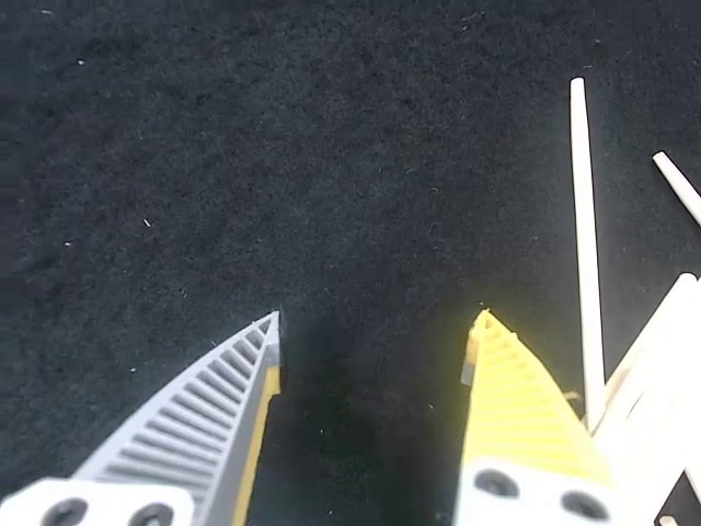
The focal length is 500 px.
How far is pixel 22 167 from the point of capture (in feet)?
0.48

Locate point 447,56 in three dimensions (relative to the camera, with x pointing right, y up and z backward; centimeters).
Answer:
(4.0, 7.3, -18.2)

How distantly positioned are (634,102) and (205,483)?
0.20 meters

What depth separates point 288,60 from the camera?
17.0 cm

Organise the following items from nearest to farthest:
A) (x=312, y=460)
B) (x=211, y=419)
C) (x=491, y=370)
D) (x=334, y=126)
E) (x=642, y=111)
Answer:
(x=211, y=419)
(x=491, y=370)
(x=312, y=460)
(x=334, y=126)
(x=642, y=111)

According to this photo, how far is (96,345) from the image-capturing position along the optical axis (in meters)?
0.14

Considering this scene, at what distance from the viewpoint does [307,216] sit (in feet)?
0.52

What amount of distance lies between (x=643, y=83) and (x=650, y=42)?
21 mm

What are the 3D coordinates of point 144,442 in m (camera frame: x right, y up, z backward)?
(-0.032, -0.030, -0.082)

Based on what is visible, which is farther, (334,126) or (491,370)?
(334,126)

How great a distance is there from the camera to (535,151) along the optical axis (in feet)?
0.59

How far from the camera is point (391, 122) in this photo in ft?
0.56

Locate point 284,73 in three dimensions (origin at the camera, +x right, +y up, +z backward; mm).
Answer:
(-18, 61, -169)

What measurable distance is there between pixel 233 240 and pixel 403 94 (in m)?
0.08

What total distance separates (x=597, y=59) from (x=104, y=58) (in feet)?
0.59

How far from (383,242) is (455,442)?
2.59 inches

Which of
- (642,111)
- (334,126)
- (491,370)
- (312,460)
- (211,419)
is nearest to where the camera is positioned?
(211,419)

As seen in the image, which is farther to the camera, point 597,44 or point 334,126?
point 597,44

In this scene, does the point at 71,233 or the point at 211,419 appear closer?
the point at 211,419

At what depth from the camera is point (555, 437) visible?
3.59 inches

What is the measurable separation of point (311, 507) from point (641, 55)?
0.21 metres

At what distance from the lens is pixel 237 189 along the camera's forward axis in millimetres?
157

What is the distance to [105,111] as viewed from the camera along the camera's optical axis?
15.5 cm
